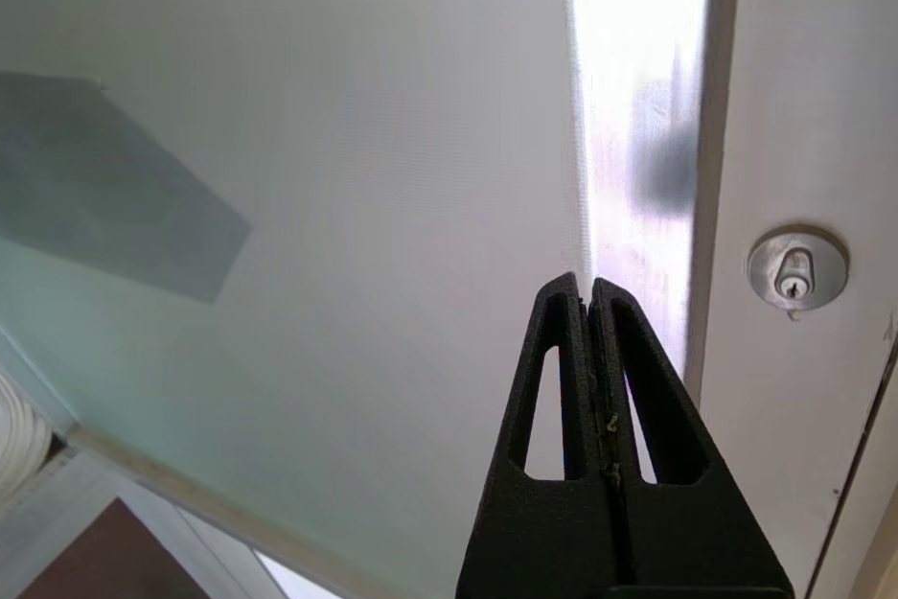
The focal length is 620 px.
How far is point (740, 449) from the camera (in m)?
0.411
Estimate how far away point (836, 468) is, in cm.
39.1
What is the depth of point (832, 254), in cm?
30.6
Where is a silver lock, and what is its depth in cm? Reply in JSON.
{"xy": [800, 258], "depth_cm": 31.1}
